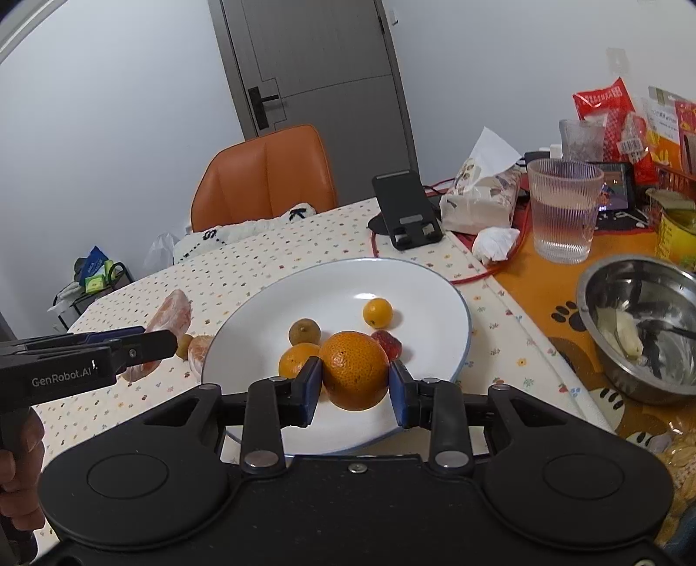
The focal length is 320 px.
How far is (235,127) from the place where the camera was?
147.7 cm

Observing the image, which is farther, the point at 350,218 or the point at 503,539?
the point at 350,218

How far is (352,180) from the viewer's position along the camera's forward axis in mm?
1754

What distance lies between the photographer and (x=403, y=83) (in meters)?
1.508

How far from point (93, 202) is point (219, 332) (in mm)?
1949

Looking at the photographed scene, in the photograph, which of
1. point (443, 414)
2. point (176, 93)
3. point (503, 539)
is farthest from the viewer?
point (176, 93)

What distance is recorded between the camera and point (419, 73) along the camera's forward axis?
4.218ft

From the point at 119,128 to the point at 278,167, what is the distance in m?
1.331

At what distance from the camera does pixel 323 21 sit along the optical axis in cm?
126.9

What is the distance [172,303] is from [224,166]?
2.559 ft

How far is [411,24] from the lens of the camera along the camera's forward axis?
1109mm

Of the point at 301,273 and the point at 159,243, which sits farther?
the point at 159,243

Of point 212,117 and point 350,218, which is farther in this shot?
point 212,117

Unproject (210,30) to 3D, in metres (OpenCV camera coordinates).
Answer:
(-0.770, -1.335, 1.159)

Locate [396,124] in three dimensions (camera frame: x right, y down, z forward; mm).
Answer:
(213, -903, 1641)

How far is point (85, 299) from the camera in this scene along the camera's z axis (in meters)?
1.535

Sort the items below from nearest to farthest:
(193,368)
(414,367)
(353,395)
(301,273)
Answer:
(353,395), (414,367), (193,368), (301,273)

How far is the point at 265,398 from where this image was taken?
0.084 metres

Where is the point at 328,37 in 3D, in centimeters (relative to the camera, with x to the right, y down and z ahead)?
(-15.7, -130.5, 132.2)

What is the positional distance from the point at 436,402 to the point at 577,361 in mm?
188

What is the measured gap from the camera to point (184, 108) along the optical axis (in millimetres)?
1348

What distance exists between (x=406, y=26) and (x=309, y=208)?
118.2 centimetres

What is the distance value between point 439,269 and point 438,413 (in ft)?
0.901
